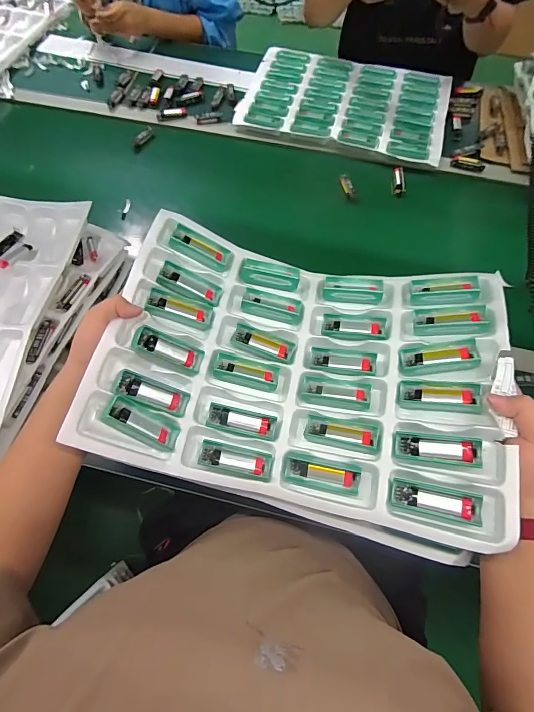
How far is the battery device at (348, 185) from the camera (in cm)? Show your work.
Endpoints: (342, 174), (352, 199)
Real size ≈ 5.3 cm
Size in pixels = sqrt((352 - 342)^2 + (199 - 174)^2) = 27 px
Focal length ≈ 370 px
Depth = focal length * real size / size in pixels = 370 * 5.3 / 27 = 72.6 cm
